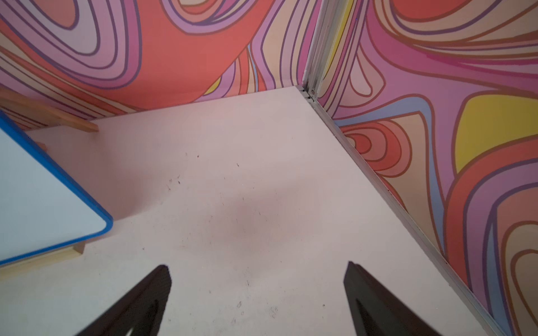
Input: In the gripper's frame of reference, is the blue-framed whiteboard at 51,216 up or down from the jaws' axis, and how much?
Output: 27mm down.
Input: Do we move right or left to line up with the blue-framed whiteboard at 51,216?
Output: left
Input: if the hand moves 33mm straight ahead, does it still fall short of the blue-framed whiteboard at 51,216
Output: Yes.
